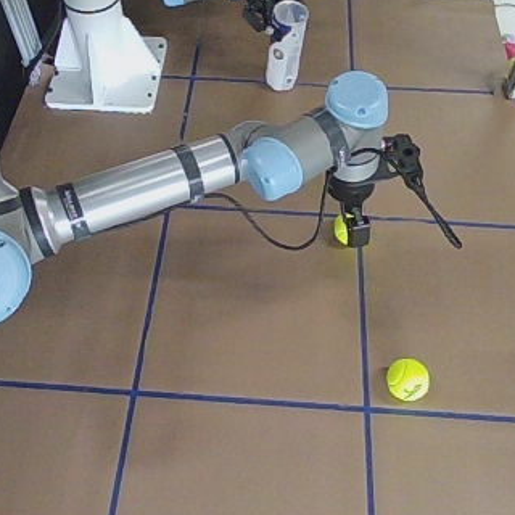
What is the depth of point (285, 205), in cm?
126.3
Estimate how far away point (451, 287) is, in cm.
114.5
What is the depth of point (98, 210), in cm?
77.3
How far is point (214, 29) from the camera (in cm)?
158.6
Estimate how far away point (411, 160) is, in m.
0.846
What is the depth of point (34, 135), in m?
1.361
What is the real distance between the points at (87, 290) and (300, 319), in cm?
40.7
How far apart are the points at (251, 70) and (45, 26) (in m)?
0.501
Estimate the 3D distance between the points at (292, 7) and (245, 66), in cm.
22.9
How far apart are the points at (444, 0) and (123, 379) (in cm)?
133.7
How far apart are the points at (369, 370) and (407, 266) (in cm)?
23.9
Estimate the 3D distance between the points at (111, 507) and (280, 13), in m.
1.024
